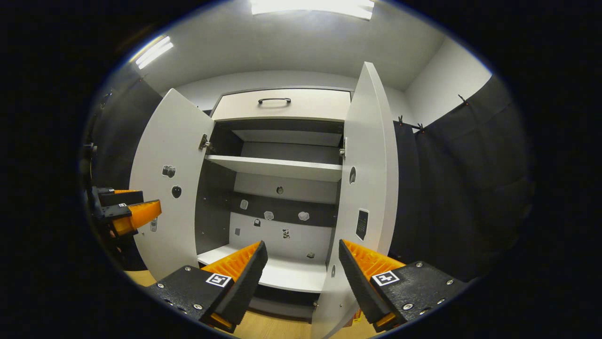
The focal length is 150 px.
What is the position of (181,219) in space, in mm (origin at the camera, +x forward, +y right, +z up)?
(354, -393, -172)

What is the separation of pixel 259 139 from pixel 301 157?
23.4cm

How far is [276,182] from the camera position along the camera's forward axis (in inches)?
30.10

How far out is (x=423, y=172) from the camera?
0.816 metres

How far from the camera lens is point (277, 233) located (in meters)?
0.701

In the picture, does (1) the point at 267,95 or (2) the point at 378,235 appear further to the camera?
(1) the point at 267,95

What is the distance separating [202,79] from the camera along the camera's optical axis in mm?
1728

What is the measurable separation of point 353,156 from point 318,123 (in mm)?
243

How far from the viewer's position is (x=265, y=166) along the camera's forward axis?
1.610 feet

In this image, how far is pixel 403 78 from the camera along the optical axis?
1.539 m

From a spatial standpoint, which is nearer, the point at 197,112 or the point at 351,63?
the point at 197,112

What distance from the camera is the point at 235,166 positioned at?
0.590m

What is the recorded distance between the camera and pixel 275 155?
2.489 ft

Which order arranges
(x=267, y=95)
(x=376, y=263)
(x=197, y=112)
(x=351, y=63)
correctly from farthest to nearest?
(x=351, y=63)
(x=267, y=95)
(x=197, y=112)
(x=376, y=263)

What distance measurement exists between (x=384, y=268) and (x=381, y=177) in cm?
10.4

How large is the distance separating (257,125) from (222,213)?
499mm

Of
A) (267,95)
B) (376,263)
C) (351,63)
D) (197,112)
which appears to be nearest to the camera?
(376,263)

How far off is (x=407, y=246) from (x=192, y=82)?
148.47 inches

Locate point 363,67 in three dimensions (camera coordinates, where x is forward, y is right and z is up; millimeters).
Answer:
(195, 114, 221)

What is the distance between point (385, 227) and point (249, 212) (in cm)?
73.4

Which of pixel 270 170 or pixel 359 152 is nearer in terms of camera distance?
pixel 359 152

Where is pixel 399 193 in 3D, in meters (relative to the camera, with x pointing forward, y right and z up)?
(0.823, 0.626, -0.146)

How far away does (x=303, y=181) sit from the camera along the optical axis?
29.67 inches
